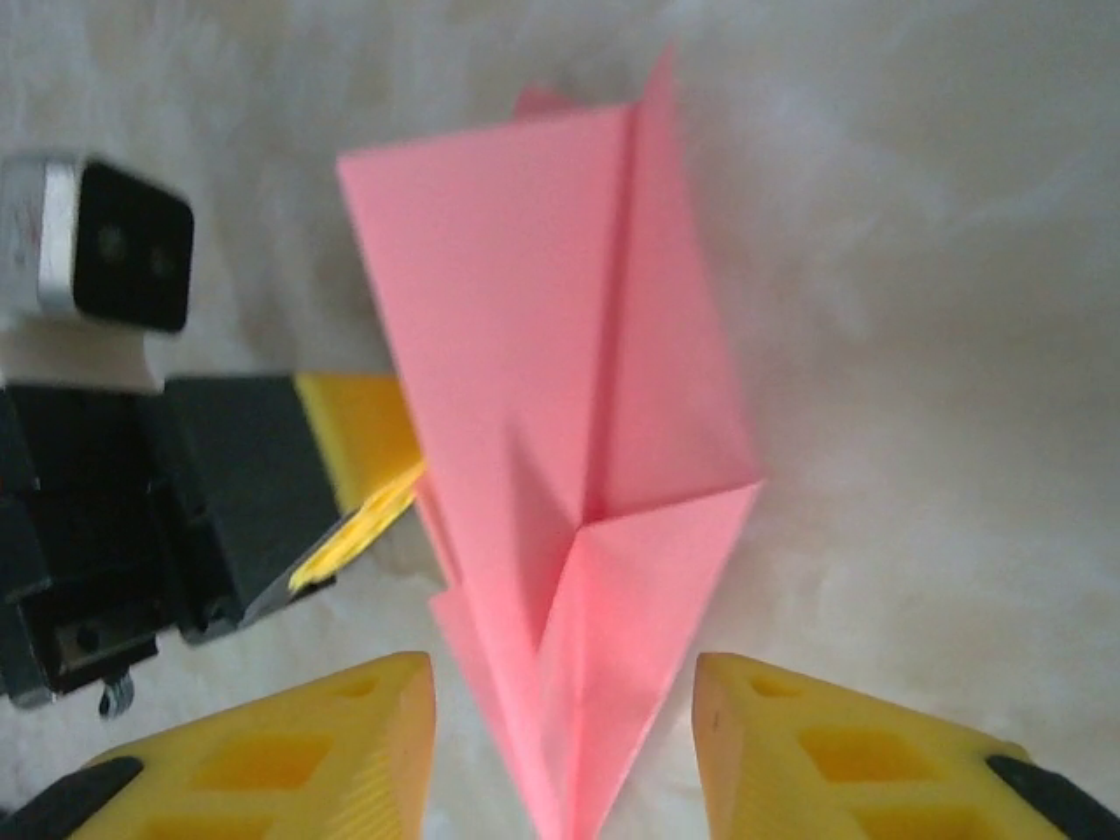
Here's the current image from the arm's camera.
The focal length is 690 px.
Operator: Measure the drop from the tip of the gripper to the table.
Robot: The tips are 7.8 cm up.
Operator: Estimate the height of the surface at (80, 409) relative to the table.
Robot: Its height is 8.6 cm.
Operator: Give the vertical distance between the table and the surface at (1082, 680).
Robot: Its height is 0.0 cm.
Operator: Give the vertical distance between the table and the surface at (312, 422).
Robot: Its height is 5.5 cm.
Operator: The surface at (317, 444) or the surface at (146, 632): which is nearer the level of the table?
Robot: The surface at (317, 444) is lower.
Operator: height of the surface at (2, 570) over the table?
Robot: Its height is 10.4 cm.
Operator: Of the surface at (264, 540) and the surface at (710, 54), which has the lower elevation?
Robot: It's the surface at (710, 54).
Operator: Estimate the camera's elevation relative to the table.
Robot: It's 15.3 cm up.
